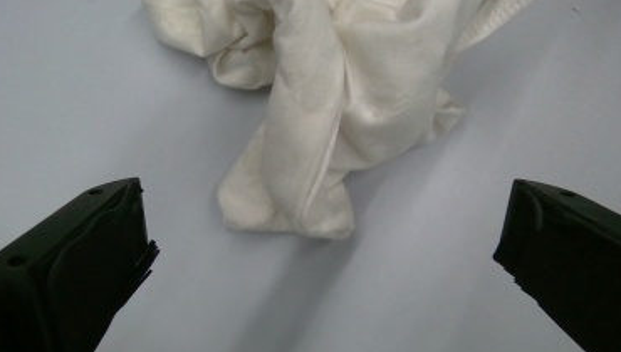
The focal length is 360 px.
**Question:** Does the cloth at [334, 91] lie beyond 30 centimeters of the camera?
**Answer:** no

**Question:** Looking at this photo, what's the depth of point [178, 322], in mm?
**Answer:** 155 millimeters

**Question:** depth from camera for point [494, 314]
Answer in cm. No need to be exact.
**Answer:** 17 centimeters

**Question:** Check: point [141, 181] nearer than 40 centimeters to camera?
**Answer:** yes

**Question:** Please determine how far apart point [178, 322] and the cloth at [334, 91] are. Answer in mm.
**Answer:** 118 millimeters

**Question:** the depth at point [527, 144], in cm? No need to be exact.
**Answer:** 19 centimeters

